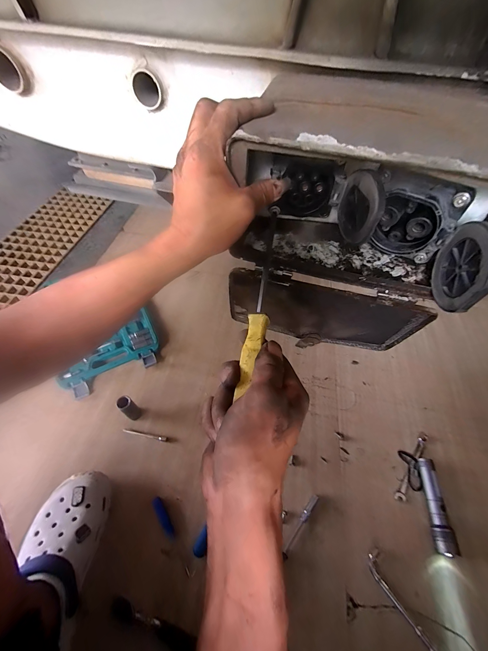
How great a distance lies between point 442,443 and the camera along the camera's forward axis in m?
0.549

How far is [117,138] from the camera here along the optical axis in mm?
418

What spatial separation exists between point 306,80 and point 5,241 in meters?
1.079

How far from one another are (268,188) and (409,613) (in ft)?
1.996

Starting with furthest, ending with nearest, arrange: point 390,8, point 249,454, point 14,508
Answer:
point 14,508, point 390,8, point 249,454

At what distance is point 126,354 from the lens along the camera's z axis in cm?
65.0

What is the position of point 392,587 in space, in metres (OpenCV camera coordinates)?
(0.228, 0.403, 0.403)

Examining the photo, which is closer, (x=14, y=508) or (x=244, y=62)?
(x=244, y=62)

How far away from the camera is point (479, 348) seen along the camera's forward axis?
2.210ft

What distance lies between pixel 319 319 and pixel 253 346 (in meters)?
0.143

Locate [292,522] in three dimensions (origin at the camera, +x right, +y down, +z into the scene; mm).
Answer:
(86, 350, 467)

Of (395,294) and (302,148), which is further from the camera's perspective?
(395,294)

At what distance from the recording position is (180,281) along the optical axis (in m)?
0.836

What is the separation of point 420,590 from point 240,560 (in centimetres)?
44.9

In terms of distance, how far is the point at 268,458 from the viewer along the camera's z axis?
0.548 ft

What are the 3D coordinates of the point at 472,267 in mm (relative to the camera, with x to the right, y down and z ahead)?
(199, -51, 228)

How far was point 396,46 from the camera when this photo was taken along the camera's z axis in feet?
0.972

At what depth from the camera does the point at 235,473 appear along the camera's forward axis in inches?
6.52

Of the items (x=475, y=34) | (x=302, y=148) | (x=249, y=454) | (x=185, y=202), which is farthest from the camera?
(x=475, y=34)

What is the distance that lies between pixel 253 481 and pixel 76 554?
433mm

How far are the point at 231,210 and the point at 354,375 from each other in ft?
1.786

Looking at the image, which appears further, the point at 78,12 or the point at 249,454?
the point at 78,12

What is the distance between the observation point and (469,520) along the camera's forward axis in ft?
1.582
